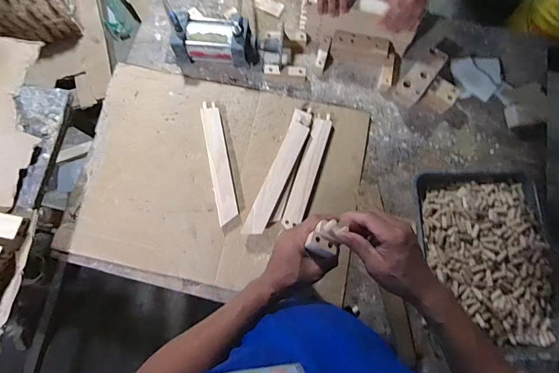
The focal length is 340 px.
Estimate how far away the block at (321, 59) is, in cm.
87.6
